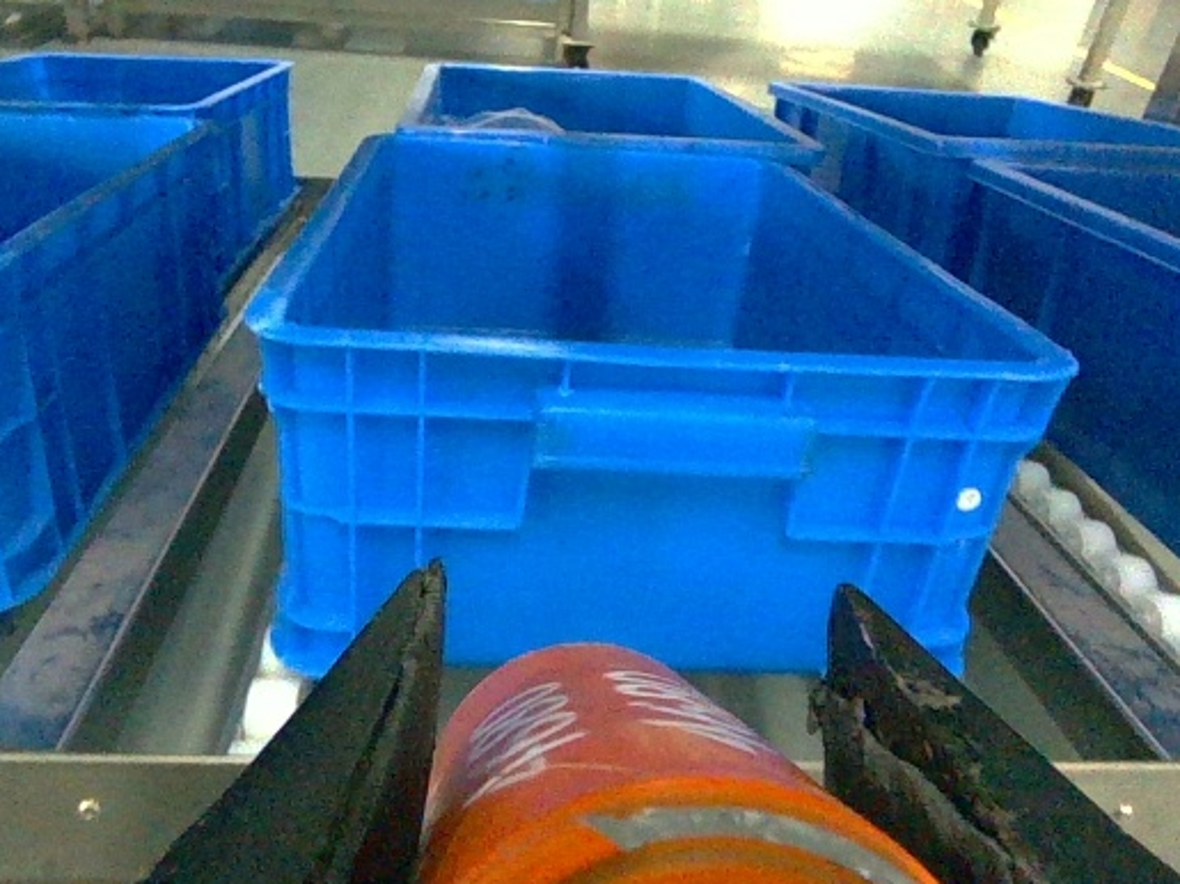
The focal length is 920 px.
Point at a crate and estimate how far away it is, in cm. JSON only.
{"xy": [656, 308], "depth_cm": 76.5}
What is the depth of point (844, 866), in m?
0.07
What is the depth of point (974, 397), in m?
0.36
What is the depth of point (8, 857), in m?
0.36
